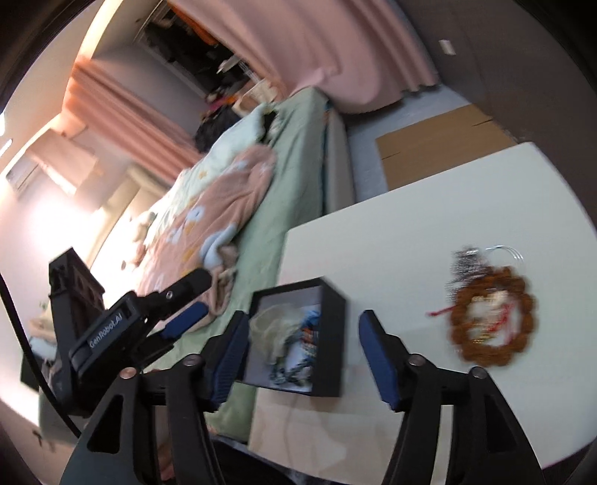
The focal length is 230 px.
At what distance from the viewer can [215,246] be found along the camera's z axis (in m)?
0.455

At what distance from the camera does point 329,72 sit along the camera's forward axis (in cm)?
110.7

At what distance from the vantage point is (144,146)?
1.666 meters

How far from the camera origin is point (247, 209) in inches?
21.42

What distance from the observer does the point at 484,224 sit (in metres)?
0.191

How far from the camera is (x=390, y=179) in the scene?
961mm

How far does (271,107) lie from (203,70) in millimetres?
1286

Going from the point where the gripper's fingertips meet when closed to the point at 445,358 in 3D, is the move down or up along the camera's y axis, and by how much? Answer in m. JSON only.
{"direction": "down", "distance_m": 0.054}

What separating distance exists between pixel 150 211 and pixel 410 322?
1.679m

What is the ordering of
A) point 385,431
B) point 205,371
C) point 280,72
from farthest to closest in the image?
point 280,72, point 385,431, point 205,371

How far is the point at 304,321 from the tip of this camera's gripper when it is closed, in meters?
0.151

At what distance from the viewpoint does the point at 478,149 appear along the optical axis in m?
0.697

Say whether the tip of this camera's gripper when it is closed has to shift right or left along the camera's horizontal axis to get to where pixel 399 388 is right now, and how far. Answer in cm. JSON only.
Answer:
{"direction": "right", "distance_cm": 3.2}

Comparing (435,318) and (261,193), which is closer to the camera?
(435,318)

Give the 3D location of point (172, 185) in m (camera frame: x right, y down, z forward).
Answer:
(-1.395, -0.768, 2.105)

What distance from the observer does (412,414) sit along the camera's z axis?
0.049 m

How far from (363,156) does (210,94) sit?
2.009 m

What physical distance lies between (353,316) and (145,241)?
1516 millimetres

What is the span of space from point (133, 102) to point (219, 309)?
213.4cm

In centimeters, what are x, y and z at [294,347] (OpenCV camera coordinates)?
(-0.9, 11.0, 26.2)

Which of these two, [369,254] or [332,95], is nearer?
[369,254]

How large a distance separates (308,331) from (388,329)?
9.5 cm

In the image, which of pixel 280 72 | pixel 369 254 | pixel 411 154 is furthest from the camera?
pixel 280 72

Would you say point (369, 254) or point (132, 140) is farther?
point (132, 140)

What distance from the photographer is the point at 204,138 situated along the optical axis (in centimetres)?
170.2

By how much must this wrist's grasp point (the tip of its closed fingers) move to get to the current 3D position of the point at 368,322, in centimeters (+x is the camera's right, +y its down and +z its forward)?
(2.9, -0.6, -3.0)

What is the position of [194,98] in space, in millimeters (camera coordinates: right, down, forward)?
(-1203, -1774, 1915)
